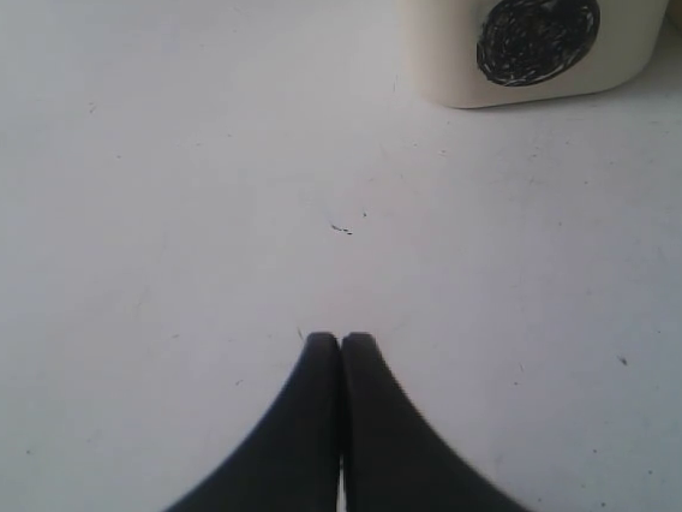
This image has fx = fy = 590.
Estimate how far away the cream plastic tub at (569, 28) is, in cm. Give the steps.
True size ≈ 14.5 cm
Opposite edges: (404, 32), (658, 32)
Size in pixels = 658 - 404 = 254 px
Depth = focal length · true size / size in pixels = 590 · 14.5 / 254 = 33.7 cm
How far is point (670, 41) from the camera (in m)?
0.393
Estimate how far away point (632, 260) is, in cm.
27.7
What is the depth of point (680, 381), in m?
0.233
